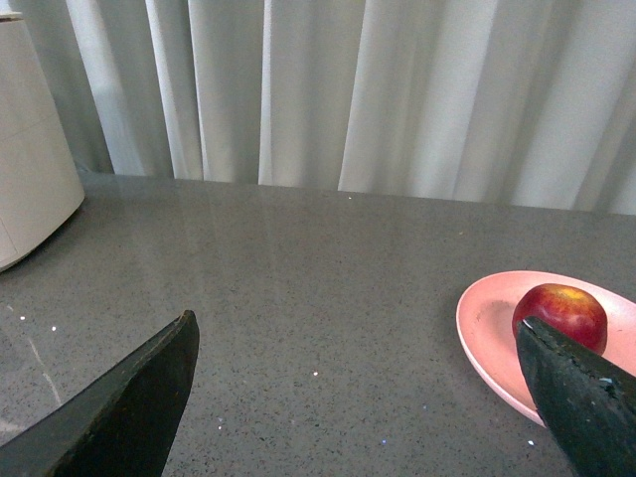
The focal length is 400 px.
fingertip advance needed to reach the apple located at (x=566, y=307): 0.207 m
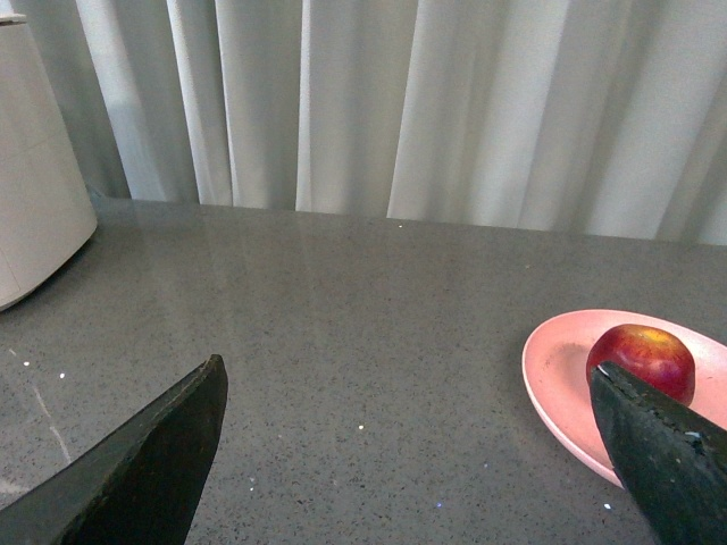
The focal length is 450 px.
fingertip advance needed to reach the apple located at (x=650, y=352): 0.206 m
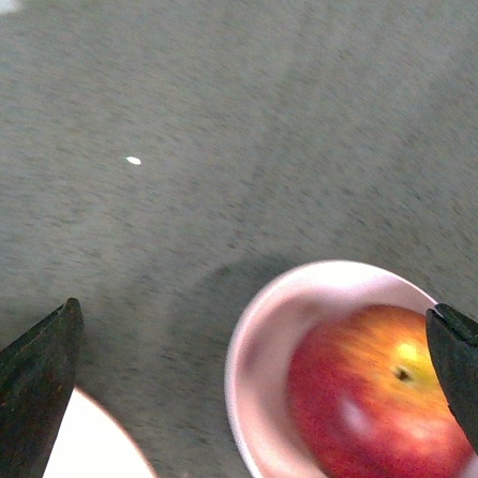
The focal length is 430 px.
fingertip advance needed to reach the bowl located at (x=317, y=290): 0.103 m
